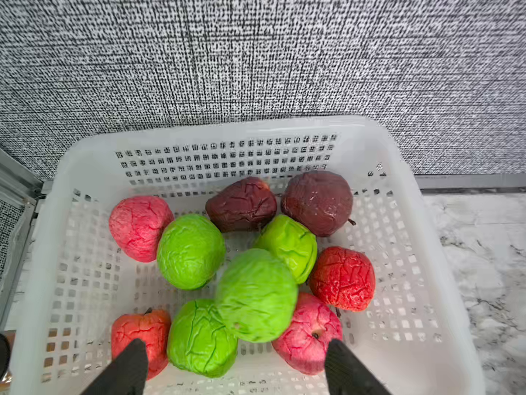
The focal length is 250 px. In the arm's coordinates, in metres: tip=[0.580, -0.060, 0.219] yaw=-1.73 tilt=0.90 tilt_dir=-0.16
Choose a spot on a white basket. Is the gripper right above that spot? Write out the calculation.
White basket: at (424, 253)
Going straight down, the gripper lands at: (230, 340)
Gap right in the picture: about 0.170 m
Gap up in the picture: about 0.066 m
Picture right, in the arm's axes = (cos(yaw), sin(yaw)) = (cos(-1.73), sin(-1.73)) = (-0.159, -0.987)
Picture up, in the arm's axes = (-sin(yaw), cos(yaw)) = (0.987, -0.159)
Move = gap right * picture right + gap up * picture up = 0.170 * (-0.159, -0.987) + 0.066 * (0.987, -0.159) = (0.038, -0.178) m
New position = tip + move = (0.580, -0.060) + (0.038, -0.178) = (0.618, -0.238) m
Distance to move = sqrt(0.038^2 + (-0.178)^2) = 0.182 m
Lined up (within 0.02 m)? 0.182 >= 0.02, so no
